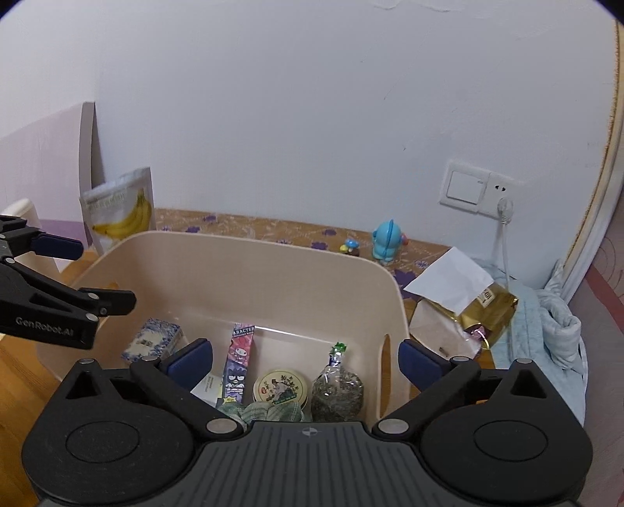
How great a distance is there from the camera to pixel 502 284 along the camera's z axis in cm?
49.2

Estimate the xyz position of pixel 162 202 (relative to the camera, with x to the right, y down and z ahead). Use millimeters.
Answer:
(-346, -167, 603)

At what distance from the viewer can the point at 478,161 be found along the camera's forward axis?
0.450 metres

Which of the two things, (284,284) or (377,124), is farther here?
(377,124)

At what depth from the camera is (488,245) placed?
54.4 cm

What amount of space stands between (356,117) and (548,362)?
551mm

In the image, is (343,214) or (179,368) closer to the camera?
(179,368)

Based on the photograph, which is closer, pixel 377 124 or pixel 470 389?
pixel 470 389

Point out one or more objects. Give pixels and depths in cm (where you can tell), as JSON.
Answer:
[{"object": "round tin", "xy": [282, 387], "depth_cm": 26.4}, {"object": "long pink cartoon box", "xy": [239, 363], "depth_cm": 27.8}, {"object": "green checked cloth", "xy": [265, 413]}]

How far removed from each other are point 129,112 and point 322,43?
16.99 inches

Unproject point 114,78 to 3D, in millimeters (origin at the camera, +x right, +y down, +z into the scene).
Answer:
(-438, -437, 424)

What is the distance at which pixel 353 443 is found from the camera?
0.170ft

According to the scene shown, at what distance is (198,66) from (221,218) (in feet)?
1.054

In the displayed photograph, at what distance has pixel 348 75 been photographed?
0.406 m

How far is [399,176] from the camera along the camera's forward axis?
1.637 feet

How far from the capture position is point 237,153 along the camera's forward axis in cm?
51.8

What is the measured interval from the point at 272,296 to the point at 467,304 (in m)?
0.229

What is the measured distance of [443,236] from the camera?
1.810 ft
